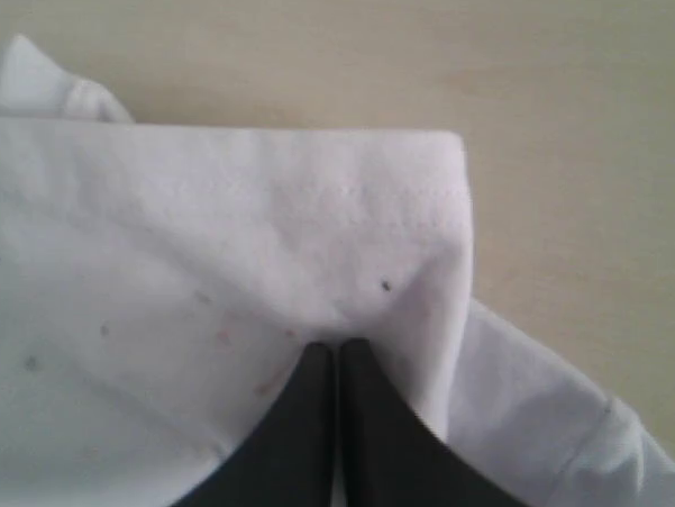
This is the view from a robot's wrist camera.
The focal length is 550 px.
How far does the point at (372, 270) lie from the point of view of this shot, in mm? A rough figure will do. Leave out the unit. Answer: 123
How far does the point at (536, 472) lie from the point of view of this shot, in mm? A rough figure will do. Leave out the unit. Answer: 115
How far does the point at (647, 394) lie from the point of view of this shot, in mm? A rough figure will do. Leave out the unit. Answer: 121
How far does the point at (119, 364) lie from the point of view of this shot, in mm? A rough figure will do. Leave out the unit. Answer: 129
